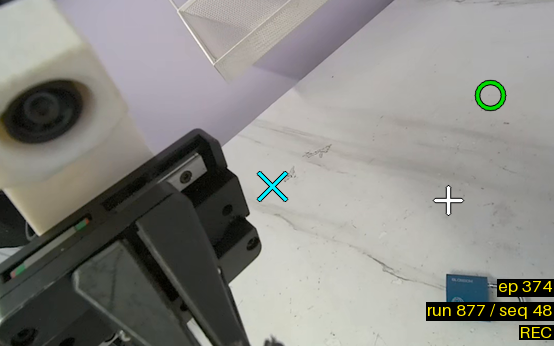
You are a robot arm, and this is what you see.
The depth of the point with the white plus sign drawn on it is 41.7 cm.
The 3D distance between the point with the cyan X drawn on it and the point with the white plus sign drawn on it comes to 24.9 cm.
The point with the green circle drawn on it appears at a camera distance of 46.5 cm.
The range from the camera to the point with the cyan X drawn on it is 56.2 cm.
